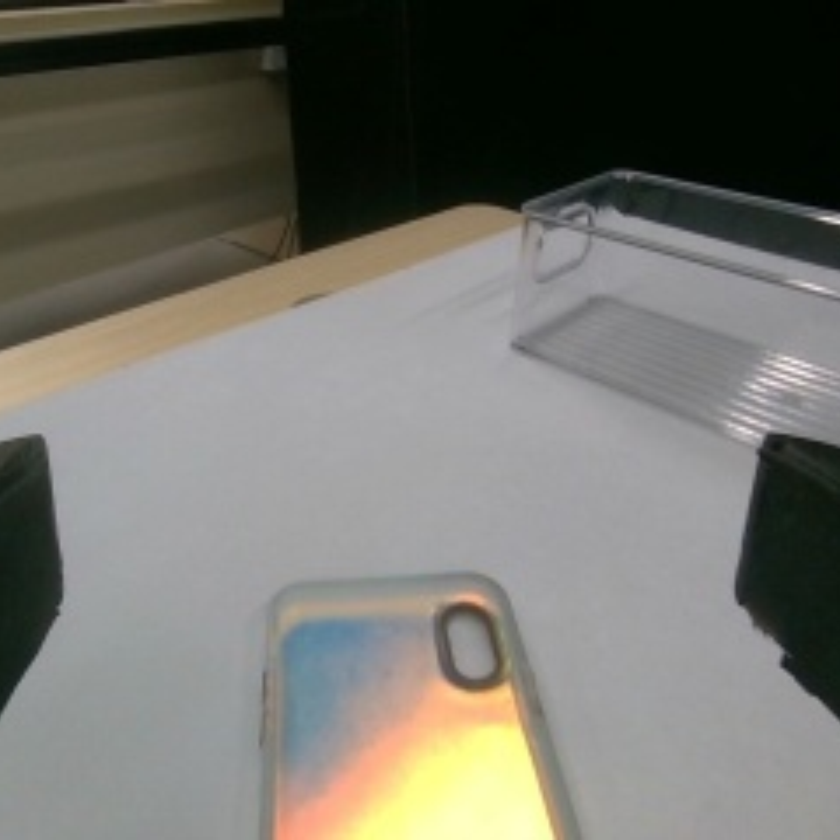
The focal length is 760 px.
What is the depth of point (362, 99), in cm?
134.7
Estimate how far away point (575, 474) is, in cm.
30.3
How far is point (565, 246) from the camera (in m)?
0.343
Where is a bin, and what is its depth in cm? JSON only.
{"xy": [803, 316], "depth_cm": 29.7}
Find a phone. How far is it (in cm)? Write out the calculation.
Position in the image: (414, 719)
Endpoints: (264, 707), (540, 707)
Span in the image = 540 - 264 = 276 px
Physical span: about 7.7 cm
Depth = focal length * physical span / span in the image = 760 * 7.7 / 276 = 21.2 cm
